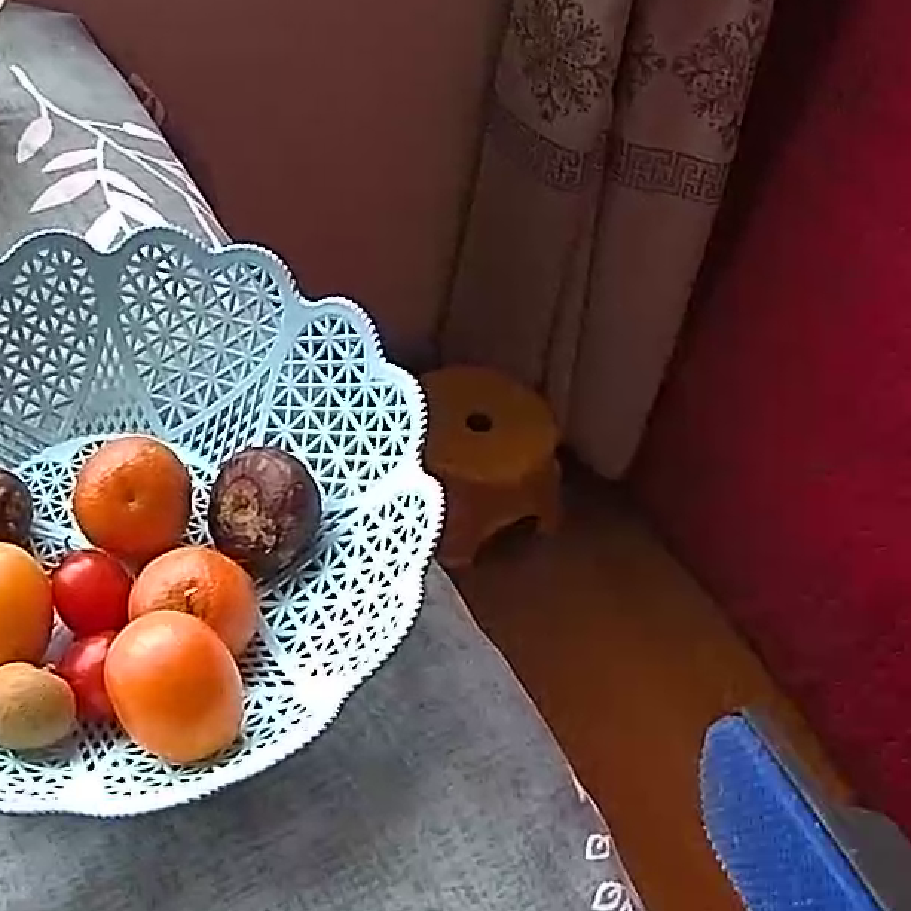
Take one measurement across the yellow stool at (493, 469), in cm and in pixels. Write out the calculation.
Real size ≈ 21.2 cm
Edges: (488, 369), (497, 533)
Size in the image = √((497 − 488)² + (533 − 369)²) = 164 px
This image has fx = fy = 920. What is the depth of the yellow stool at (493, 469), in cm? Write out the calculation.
Depth = focal length × real size / size in the image = 920 × 21.2 / 164 = 118.9 cm
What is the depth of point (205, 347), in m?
0.34
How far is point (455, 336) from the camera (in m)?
1.19
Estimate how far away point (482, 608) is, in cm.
110.7
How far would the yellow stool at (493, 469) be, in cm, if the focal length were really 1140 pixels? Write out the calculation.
Depth = focal length × real size / size in the image = 1140 × 21.2 / 164 = 147.4 cm
